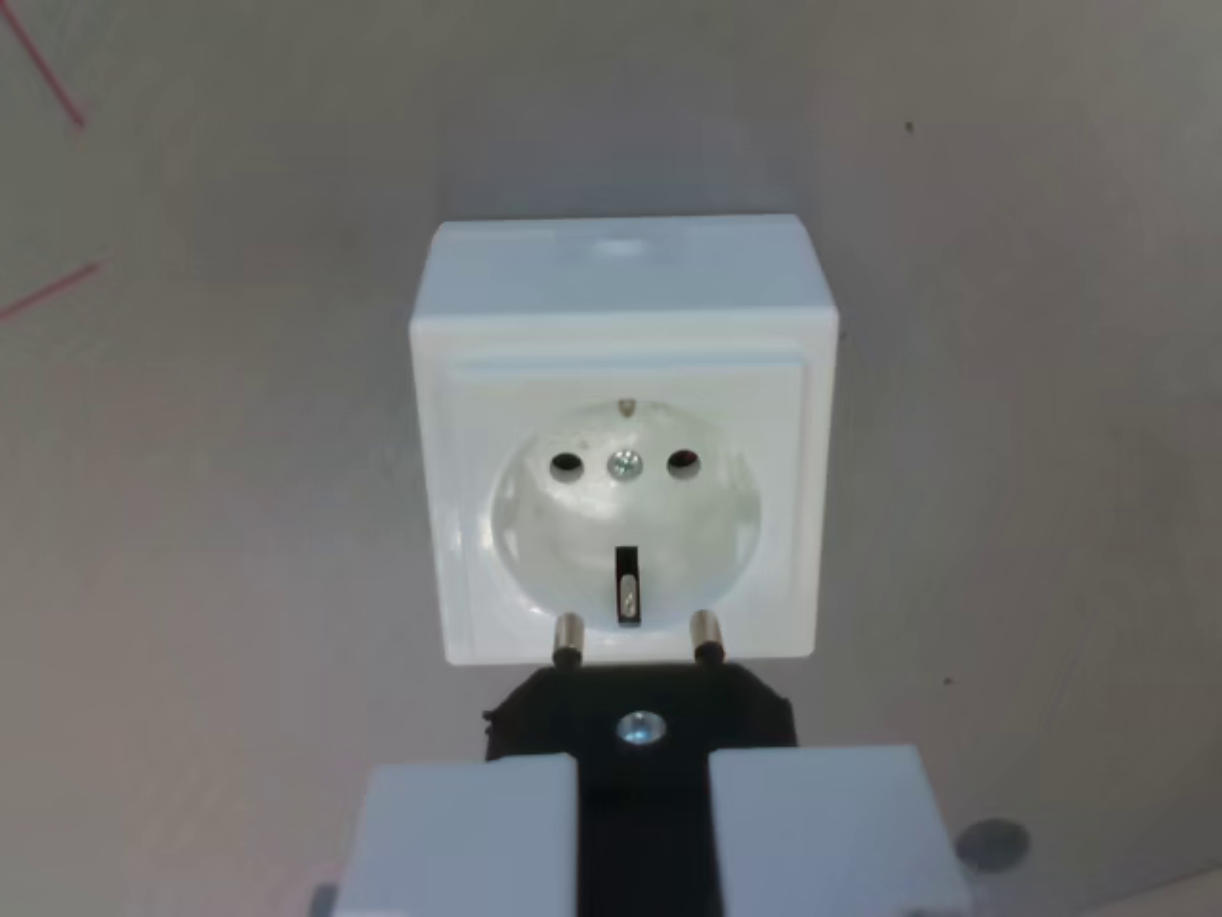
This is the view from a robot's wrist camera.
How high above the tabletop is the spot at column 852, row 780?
It's 124 mm up.
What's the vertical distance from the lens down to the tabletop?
The camera is at 201 mm.
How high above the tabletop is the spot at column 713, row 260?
Its height is 27 mm.
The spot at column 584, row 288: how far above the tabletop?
It's 38 mm up.
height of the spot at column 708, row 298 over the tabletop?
Its height is 43 mm.
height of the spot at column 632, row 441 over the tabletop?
Its height is 35 mm.
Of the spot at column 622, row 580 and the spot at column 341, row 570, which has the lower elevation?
It's the spot at column 341, row 570.
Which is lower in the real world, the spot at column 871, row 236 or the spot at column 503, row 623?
It's the spot at column 871, row 236.
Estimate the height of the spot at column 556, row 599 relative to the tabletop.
Its height is 49 mm.
